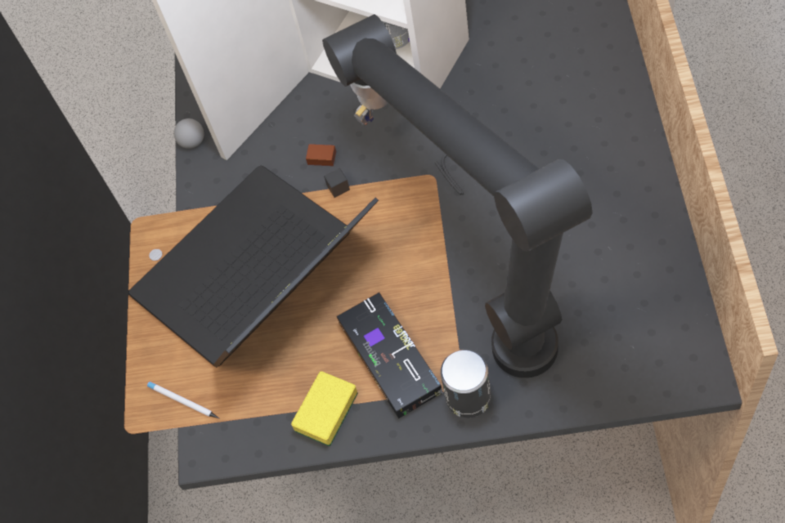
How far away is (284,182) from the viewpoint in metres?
2.078

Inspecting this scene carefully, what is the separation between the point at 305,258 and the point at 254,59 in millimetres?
380

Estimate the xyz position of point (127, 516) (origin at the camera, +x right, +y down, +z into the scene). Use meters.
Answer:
(-0.613, 0.590, 2.598)

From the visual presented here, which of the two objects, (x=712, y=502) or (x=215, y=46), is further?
(x=712, y=502)

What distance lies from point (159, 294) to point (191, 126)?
340mm

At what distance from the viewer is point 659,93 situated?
204.1 cm

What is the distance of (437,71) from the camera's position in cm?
211.5

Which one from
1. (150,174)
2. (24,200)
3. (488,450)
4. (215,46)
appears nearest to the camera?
(215,46)

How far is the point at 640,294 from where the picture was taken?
1888mm

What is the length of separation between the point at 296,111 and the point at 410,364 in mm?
607

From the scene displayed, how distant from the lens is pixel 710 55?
3.244 metres

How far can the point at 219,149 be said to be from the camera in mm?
2109

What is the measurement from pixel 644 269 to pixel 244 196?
73.2 centimetres

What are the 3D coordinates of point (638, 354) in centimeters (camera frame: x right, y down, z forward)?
(40.1, 15.1, 183.5)

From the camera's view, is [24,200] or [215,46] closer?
[215,46]

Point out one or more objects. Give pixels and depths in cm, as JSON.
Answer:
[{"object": "box", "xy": [389, 355], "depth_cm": 185.3}, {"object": "ball", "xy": [188, 133], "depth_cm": 211.5}]

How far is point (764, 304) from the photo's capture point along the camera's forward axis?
2.835 meters

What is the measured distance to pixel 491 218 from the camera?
1.999 meters
